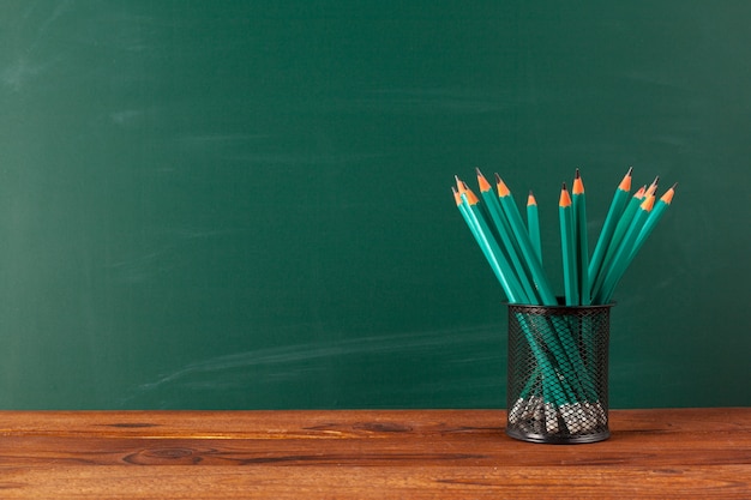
- 3D distance between the surface at (253, 95) and the teal pencil at (581, 239): 32.8 cm
- lens-to-surface at (286, 208) distance: 108.3 cm
- the wire mesh cup at (558, 373) z-depth: 91.0 cm
